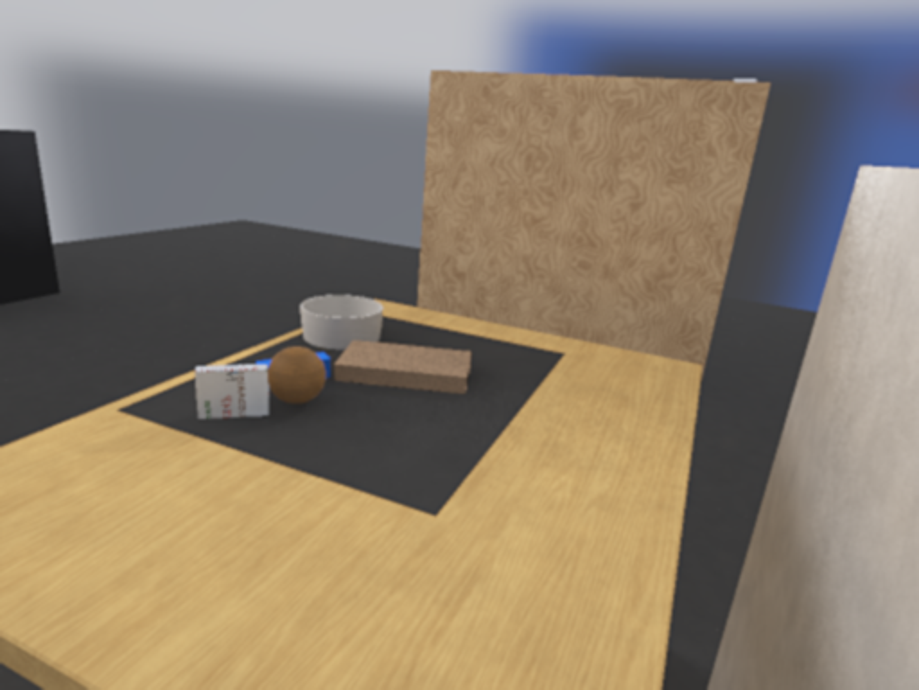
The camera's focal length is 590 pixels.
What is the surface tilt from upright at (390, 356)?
approx. 90°
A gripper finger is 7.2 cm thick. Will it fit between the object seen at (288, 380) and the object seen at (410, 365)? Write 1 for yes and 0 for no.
0
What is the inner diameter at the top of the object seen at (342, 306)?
approx. 12.0 cm
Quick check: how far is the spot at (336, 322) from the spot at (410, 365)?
approx. 15.6 cm
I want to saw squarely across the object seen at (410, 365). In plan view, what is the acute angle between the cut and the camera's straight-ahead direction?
approx. 4°
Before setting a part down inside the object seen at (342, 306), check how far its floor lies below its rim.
approx. 4.3 cm
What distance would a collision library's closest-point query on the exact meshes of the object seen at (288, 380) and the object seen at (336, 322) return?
approx. 14.7 cm
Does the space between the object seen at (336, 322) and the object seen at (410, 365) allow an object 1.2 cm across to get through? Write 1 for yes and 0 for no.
1
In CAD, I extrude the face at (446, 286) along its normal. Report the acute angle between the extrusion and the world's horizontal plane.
approx. 0°
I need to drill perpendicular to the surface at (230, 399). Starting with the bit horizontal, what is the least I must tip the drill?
approx. 0°
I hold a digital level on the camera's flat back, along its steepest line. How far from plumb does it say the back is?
approx. 19°
